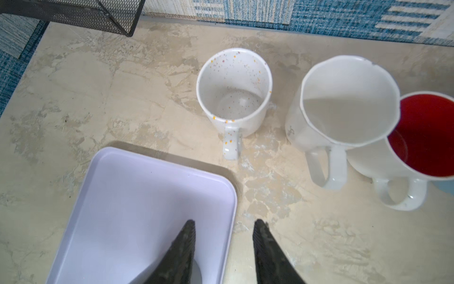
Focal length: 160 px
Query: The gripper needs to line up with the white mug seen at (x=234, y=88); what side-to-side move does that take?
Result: right by 2.0cm
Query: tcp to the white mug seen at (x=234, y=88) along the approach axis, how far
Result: 21.4cm
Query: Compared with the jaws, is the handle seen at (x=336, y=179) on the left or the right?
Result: right
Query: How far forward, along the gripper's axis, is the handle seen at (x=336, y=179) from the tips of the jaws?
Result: 5.0cm
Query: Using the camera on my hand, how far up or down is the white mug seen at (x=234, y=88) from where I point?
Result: up by 3.9cm
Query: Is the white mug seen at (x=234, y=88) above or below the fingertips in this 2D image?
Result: above
